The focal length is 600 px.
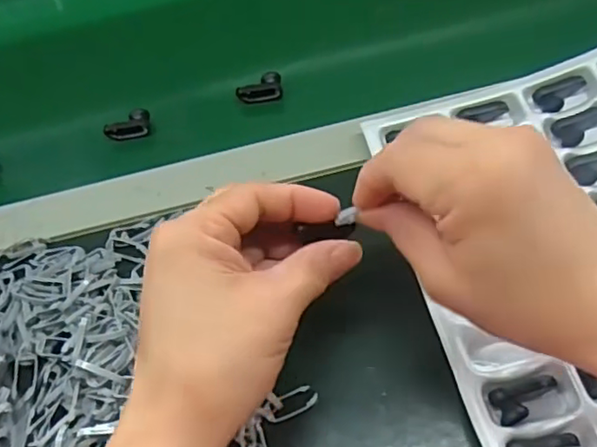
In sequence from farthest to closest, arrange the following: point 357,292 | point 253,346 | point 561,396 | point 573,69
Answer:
point 573,69 > point 357,292 > point 561,396 > point 253,346

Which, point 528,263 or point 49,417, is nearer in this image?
point 528,263

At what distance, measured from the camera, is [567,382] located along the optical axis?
12.43 inches

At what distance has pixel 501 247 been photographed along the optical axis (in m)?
0.23

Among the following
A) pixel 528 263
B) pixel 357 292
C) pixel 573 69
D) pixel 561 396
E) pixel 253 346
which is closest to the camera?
pixel 528 263

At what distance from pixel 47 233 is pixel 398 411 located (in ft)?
0.87

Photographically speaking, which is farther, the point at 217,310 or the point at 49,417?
the point at 49,417

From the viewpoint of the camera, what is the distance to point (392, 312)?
0.35 m

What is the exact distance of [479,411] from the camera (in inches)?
12.10

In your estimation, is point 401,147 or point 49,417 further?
point 49,417

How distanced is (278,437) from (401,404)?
0.07m

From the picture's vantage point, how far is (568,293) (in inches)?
8.97

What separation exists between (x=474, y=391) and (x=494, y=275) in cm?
10.5

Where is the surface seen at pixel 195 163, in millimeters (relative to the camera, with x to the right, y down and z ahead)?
(-72, -42, 420)

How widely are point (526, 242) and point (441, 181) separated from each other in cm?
3.9

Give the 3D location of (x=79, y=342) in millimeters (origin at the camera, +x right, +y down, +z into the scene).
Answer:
(-127, 69, 347)

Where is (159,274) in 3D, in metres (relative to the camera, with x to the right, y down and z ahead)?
(-0.060, 0.022, 0.257)

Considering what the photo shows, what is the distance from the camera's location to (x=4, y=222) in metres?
0.42

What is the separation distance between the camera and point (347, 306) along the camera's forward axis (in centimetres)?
35.9

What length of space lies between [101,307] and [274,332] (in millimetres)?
152

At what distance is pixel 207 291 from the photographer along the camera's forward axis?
25.0 centimetres

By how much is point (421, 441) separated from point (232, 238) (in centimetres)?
15.2

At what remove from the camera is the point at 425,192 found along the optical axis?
24.2 cm
